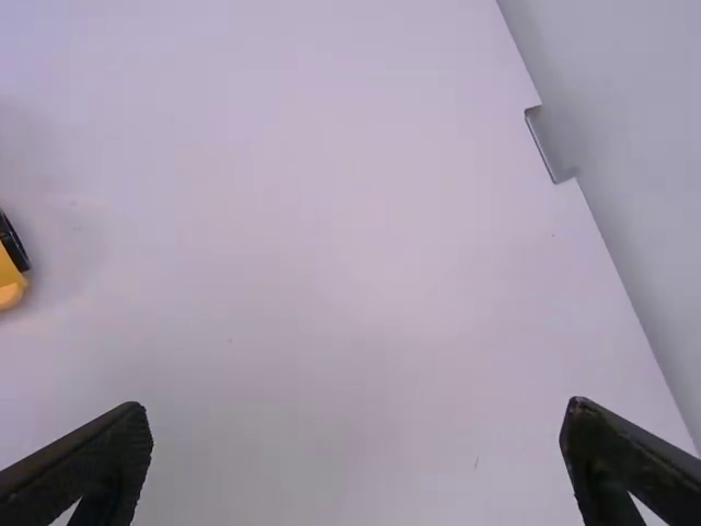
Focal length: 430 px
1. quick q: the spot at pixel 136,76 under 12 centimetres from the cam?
No
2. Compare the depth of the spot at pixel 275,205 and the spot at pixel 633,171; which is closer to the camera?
The spot at pixel 275,205 is the nearer one.
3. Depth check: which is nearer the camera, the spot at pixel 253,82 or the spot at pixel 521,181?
Should be the spot at pixel 253,82.
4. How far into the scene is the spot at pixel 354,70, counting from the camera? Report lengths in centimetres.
It's roughly 27.2 centimetres from the lens.
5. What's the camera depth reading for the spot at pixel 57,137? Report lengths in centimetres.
18.8 centimetres.
